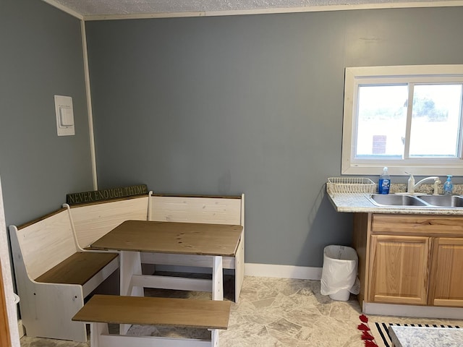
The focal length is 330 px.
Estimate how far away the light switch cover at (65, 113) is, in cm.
297.1
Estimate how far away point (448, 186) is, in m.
2.957
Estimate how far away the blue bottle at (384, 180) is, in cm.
304.5
